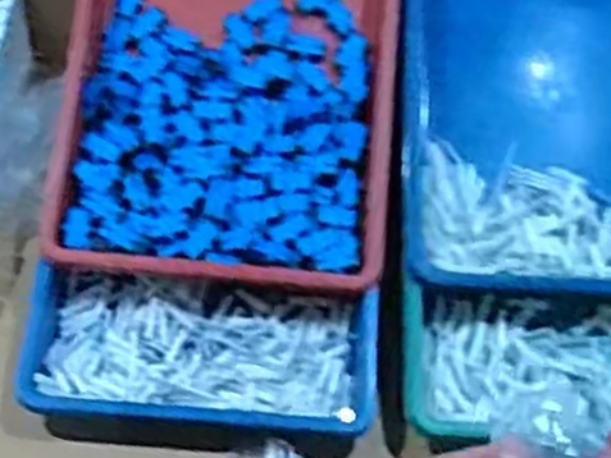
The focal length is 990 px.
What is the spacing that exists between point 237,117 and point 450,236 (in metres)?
0.18

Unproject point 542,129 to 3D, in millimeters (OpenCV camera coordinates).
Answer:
(177, -74, 772)

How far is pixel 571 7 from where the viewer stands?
0.81m

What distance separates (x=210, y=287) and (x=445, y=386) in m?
0.18

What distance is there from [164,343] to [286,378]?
0.09m

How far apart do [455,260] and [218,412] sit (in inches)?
7.72

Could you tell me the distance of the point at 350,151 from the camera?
73.0 centimetres

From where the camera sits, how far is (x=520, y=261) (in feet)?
2.33

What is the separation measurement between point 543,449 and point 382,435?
0.538ft

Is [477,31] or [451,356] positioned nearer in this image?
[451,356]

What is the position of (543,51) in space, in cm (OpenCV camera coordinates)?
(18.3, -13.6, 79.9)

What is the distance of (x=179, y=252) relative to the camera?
2.264ft

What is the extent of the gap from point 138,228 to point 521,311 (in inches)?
11.00

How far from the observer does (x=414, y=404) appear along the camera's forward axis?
2.161 feet

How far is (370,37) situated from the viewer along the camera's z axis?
0.76 meters

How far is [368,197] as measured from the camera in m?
0.70

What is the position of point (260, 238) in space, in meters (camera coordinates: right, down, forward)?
(-0.032, 0.007, 0.698)

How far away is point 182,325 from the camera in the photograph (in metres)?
0.70

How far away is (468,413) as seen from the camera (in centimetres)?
66.0

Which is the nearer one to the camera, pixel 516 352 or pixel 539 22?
pixel 516 352

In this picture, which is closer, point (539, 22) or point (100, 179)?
point (100, 179)
